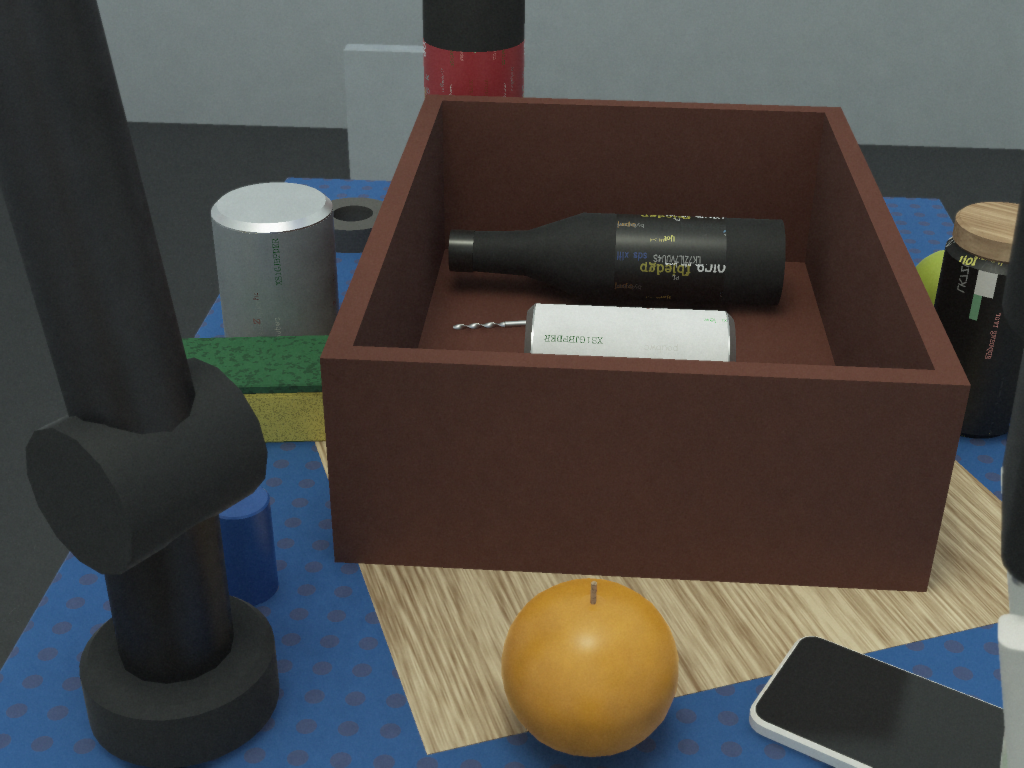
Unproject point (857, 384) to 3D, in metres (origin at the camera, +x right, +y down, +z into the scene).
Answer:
(0.159, 0.000, 0.601)

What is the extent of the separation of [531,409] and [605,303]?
32.0 centimetres

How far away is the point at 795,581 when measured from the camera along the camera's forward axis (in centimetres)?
66.0

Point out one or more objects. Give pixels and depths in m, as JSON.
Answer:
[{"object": "cylinder", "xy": [250, 548], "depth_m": 0.626}, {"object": "jar", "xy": [981, 314], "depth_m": 0.740}]

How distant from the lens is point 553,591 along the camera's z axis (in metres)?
0.554

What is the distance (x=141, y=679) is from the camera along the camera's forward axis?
548 millimetres

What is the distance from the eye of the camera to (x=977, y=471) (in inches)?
29.65

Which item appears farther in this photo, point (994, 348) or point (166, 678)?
point (994, 348)

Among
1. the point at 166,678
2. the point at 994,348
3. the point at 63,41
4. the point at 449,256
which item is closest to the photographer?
the point at 63,41

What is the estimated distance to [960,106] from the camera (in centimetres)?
393.6

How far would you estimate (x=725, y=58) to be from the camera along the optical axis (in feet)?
12.825

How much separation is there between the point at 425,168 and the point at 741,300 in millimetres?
236

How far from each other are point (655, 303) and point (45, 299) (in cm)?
53.2

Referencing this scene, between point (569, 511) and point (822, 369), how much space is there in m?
0.141

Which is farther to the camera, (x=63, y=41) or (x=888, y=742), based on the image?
(x=888, y=742)

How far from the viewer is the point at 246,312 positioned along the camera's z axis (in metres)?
0.804

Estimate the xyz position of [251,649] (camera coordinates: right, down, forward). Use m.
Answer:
(-0.112, 0.115, 0.565)

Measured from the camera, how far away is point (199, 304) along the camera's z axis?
9.939 ft
